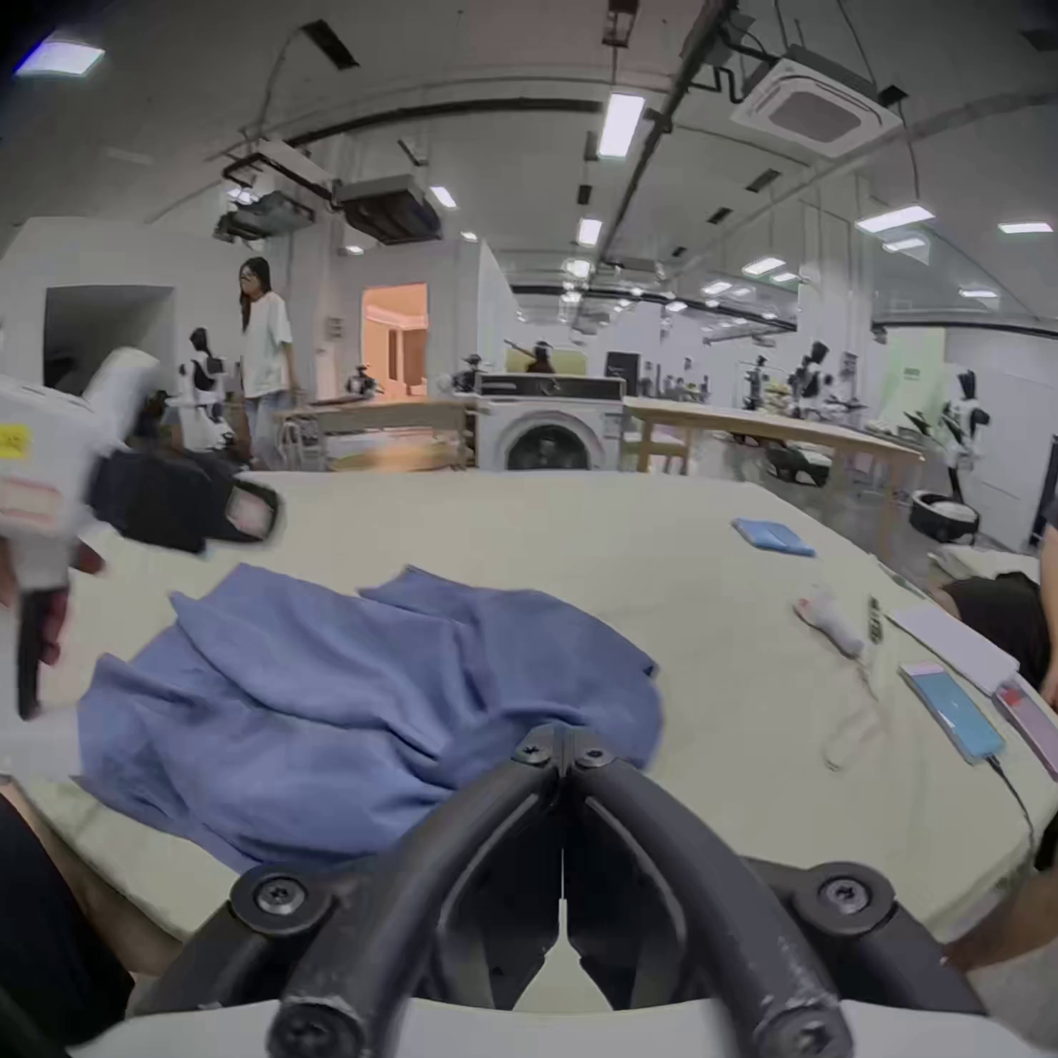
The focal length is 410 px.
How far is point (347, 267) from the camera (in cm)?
492.5
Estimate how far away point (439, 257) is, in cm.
508.3
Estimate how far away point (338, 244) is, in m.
4.588
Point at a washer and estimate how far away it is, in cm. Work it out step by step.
Location: (535, 422)
Endpoints: (475, 421), (622, 421)
Size in pixels = 622 - 475 = 147 px
True size ≈ 59.2 cm
Depth = focal length × true size / size in pixels = 410 × 59.2 / 147 = 165.1 cm
